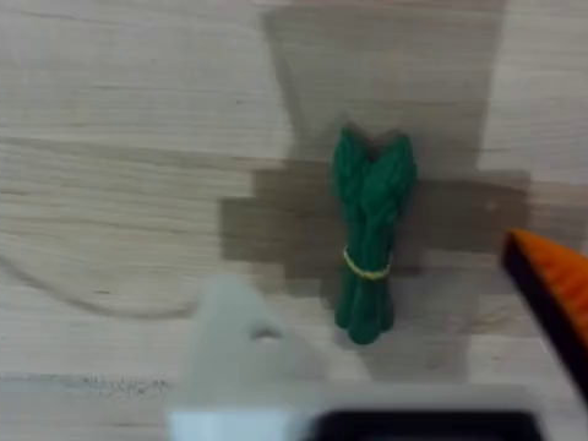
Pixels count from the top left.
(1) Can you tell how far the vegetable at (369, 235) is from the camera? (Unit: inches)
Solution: Somewhere near 6.9 in.
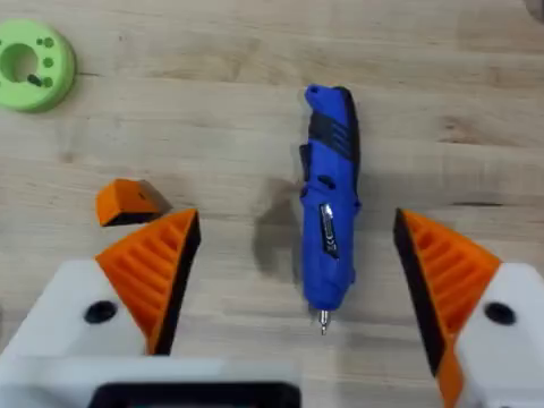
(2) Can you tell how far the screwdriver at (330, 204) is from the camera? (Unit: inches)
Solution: Somewhere near 14.3 in.
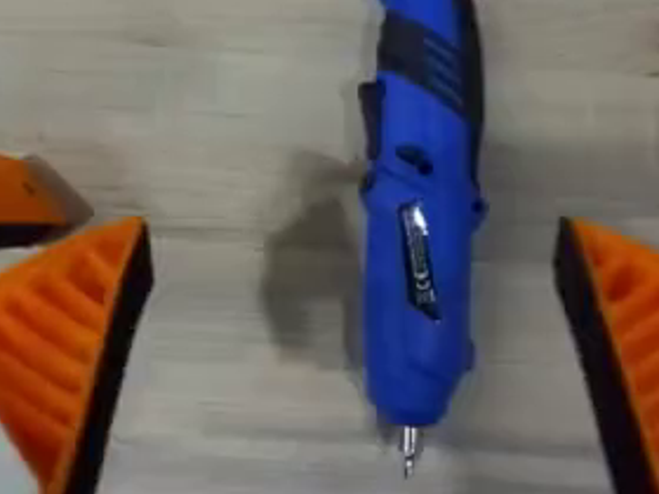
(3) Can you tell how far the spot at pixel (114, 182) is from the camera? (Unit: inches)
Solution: Somewhere near 16.2 in.
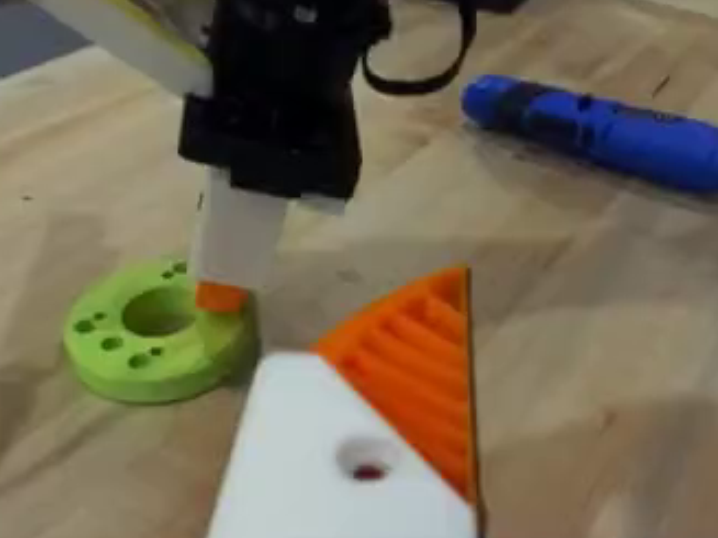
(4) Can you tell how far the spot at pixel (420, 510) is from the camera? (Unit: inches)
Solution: Somewhere near 5.4 in.
